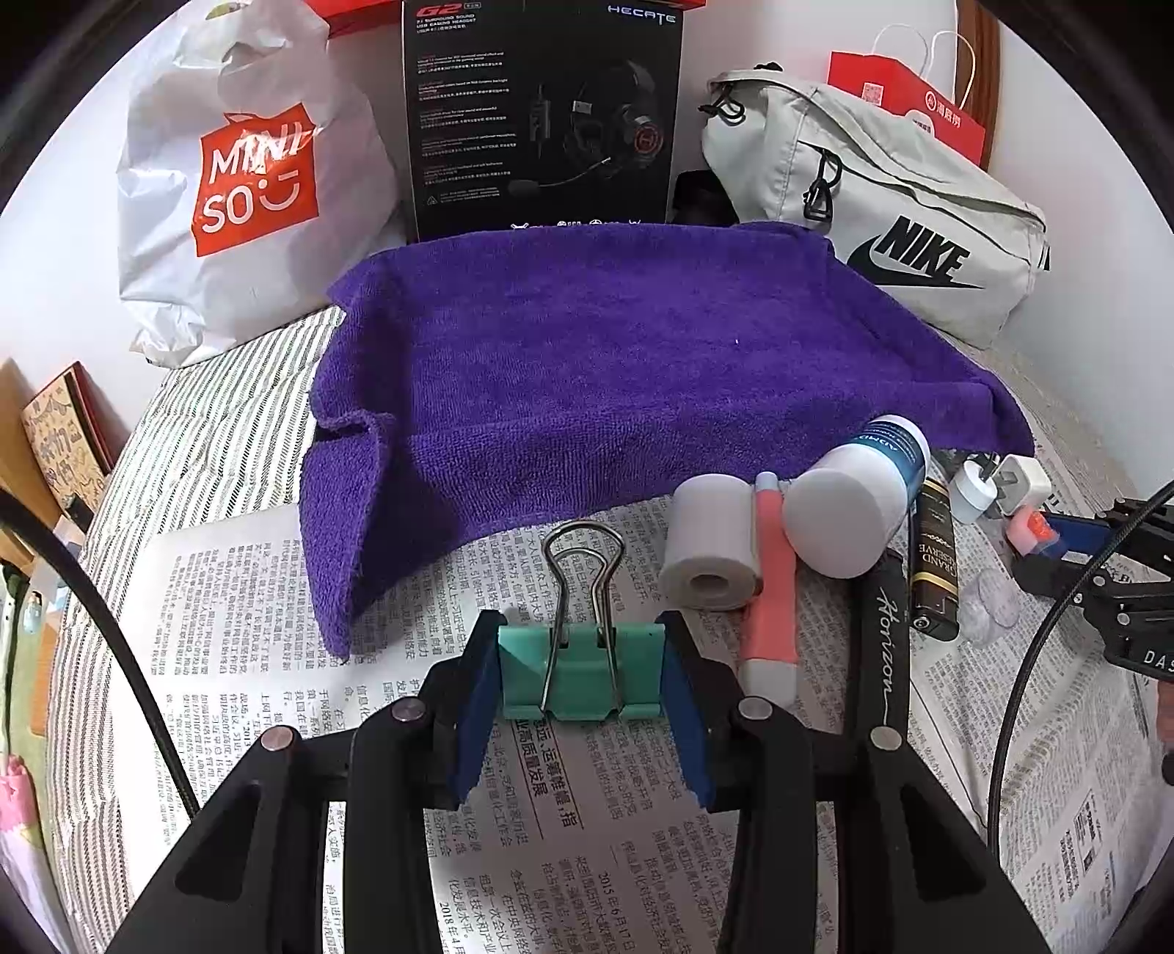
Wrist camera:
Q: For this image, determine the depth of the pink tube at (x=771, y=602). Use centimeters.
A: Roughly 12.0 centimeters.
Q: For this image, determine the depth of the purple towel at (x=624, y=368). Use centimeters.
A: Roughly 20.0 centimeters.
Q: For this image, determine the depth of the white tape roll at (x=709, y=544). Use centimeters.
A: Roughly 11.5 centimeters.
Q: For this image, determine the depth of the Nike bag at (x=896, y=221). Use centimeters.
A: Roughly 24.0 centimeters.
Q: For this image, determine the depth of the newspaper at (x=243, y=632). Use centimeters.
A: Roughly 11.5 centimeters.
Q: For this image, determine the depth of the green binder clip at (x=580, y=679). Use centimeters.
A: Roughly 10.8 centimeters.
